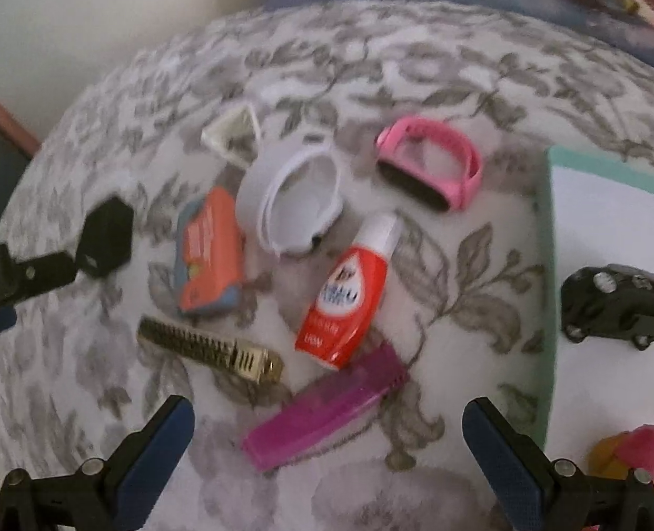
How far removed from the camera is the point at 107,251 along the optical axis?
185mm

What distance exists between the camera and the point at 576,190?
13.6cm

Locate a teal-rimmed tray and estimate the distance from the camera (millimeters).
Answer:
(550, 268), 114 millimeters

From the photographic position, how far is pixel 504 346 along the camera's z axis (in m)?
0.124

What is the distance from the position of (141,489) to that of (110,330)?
0.161 m

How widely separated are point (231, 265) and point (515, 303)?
13.7cm

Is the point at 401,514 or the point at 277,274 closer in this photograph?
the point at 401,514

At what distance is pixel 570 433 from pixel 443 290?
91 millimetres

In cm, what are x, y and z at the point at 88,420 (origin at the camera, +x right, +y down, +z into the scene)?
(-16.9, 10.2, 16.1)

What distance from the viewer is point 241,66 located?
277 millimetres

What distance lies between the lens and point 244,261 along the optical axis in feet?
0.574

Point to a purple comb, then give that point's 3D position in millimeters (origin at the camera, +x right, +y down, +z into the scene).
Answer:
[325,408], at (-1, 59, 126)

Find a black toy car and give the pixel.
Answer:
[620, 306]

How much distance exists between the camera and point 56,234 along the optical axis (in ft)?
0.856

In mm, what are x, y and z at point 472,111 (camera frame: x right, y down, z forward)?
(94, -103, 180)

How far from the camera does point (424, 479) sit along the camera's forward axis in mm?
110

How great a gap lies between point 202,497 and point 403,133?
0.230 metres

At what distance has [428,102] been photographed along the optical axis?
191 millimetres

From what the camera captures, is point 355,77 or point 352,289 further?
point 355,77

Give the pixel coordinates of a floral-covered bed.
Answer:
(373,511)

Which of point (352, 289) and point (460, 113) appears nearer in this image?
point (352, 289)
